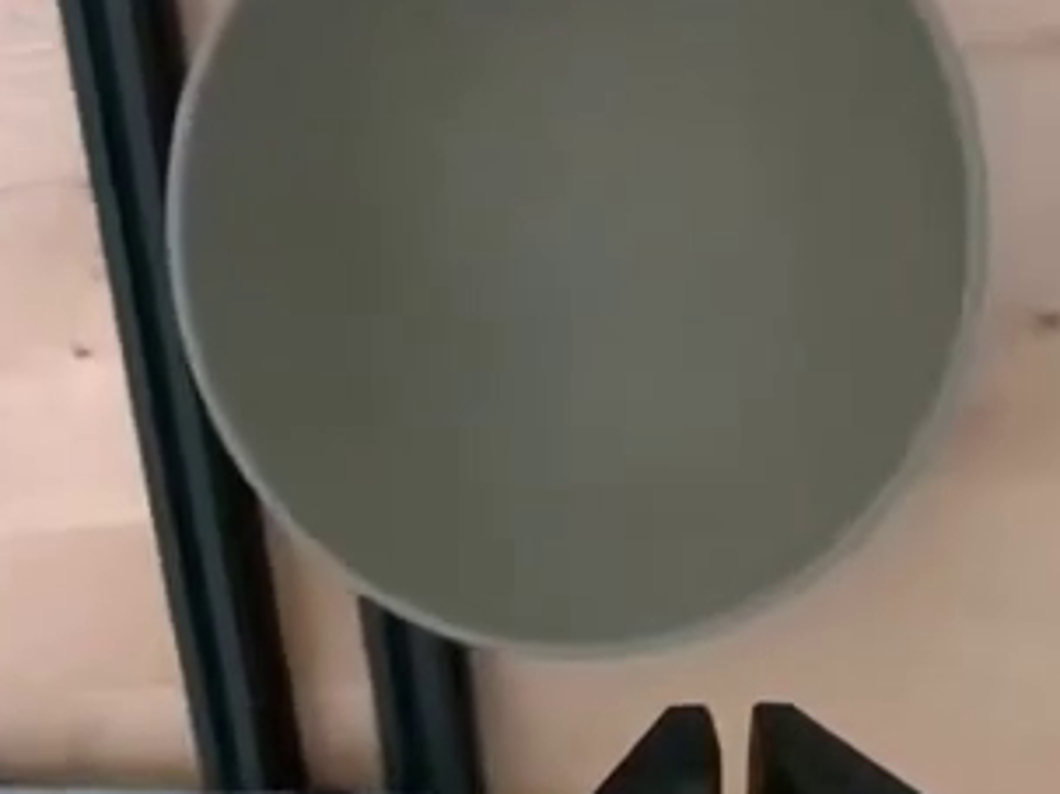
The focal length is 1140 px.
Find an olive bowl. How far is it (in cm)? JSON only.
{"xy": [575, 274], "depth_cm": 25.5}
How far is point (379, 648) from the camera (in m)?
0.279
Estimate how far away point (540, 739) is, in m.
0.295
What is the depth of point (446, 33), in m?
0.228
